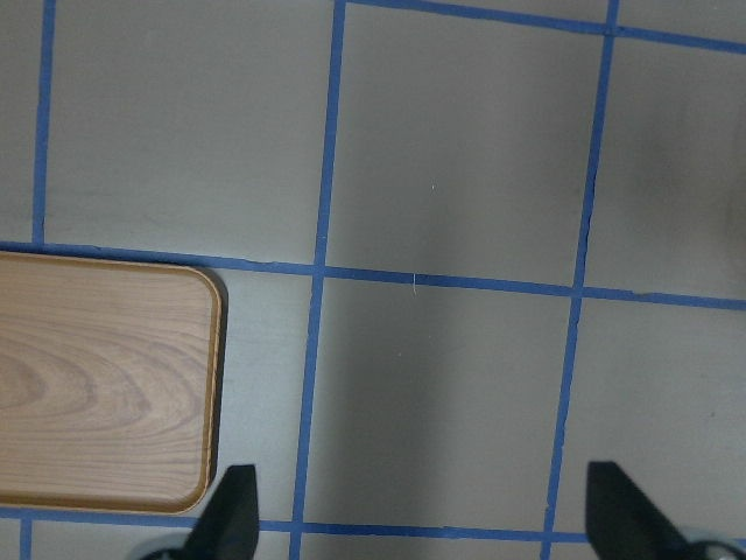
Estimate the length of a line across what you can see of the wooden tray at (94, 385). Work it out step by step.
Real size ≈ 22.2 cm
Edges: (100, 508), (111, 262)
Size in the image = √((111 - 100)² + (508 - 262)²) = 246 px
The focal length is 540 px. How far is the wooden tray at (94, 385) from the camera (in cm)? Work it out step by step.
Depth = focal length · real size / size in the image = 540 · 22.2 / 246 = 48.7 cm
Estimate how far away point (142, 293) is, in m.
0.473
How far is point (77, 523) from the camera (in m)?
0.486
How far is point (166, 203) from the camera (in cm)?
47.1
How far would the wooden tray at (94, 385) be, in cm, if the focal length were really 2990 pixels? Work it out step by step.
Depth = focal length · real size / size in the image = 2990 · 22.2 / 246 = 269.8 cm
